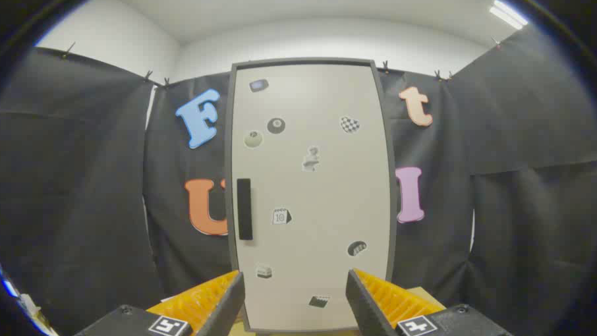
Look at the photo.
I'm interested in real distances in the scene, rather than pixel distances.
As the crow flies, the spot at (169, 166) to the spot at (447, 129) is 1.57 meters.
The distance from the camera to the spot at (407, 170) is 1.00 meters.
The spot at (464, 139) is at a depth of 0.95 meters.
The camera's distance to the spot at (447, 129) comes out to 0.98 meters.
The spot at (188, 81) sits deeper in the scene than the spot at (324, 237), by 0.69 meters.
From the spot at (407, 170) to the spot at (188, 81) it is 1.44 meters.
From the viewpoint of this photo, the spot at (169, 166) is 1.00 meters away.
